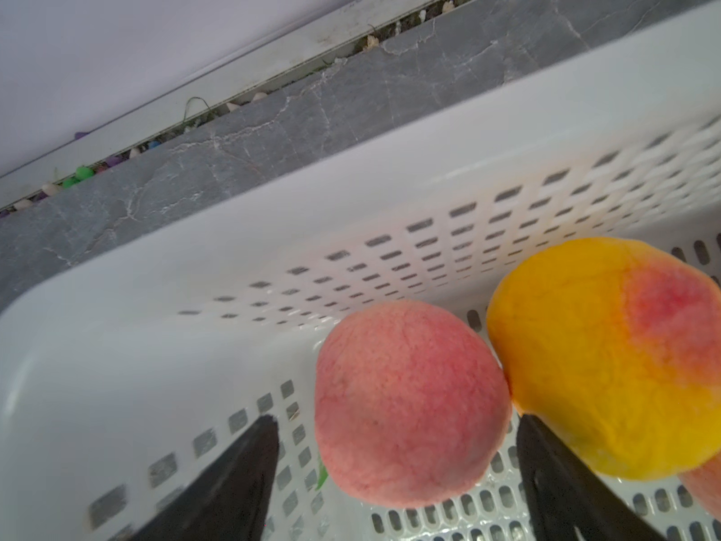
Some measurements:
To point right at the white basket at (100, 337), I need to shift 7.4 cm to the left and 3.9 cm up.
